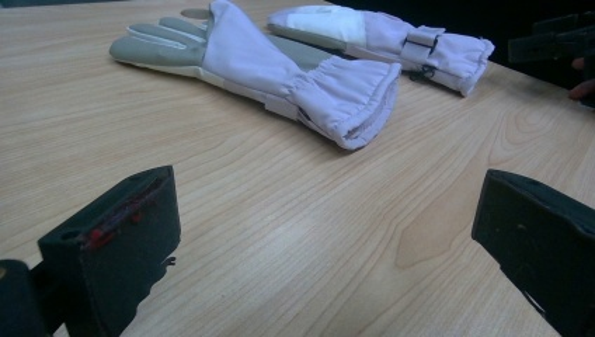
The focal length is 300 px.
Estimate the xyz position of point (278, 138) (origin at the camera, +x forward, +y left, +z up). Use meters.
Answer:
(0.212, 0.012, 0.021)

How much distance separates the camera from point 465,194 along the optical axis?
0.632ft

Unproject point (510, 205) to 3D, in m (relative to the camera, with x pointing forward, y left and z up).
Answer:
(0.076, -0.054, -0.010)

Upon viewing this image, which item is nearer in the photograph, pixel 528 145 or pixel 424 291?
pixel 424 291

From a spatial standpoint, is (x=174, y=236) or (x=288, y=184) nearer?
(x=174, y=236)

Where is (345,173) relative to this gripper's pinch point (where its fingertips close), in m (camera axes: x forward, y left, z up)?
(0.080, -0.021, 0.003)

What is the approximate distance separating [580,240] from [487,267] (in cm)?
10.5

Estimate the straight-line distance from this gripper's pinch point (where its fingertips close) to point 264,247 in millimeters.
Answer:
50

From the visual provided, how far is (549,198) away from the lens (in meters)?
0.070

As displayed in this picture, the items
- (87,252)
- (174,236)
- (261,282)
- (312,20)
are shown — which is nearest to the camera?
(87,252)

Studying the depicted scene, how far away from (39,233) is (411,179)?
0.201 m

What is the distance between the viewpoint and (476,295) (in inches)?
5.43

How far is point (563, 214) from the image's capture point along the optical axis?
64 millimetres

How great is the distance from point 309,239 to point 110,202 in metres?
0.100

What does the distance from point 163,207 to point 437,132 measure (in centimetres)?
22.8

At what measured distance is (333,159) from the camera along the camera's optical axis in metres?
0.202

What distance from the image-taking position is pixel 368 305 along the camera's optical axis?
0.419 ft

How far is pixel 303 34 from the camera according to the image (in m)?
0.335

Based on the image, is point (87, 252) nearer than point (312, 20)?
Yes

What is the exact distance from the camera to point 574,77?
1.175 ft

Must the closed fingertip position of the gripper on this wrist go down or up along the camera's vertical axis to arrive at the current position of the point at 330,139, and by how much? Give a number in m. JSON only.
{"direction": "up", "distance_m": 0.027}

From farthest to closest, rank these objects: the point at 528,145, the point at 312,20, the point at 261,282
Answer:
the point at 312,20 > the point at 528,145 > the point at 261,282

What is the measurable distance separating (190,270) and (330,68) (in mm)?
174

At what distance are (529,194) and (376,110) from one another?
0.482 feet

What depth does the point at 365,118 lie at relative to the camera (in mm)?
198

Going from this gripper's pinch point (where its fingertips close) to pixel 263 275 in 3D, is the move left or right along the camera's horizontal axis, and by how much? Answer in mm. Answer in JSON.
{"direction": "left", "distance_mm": 25}

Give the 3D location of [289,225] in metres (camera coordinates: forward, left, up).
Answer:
(0.155, 0.003, -0.029)
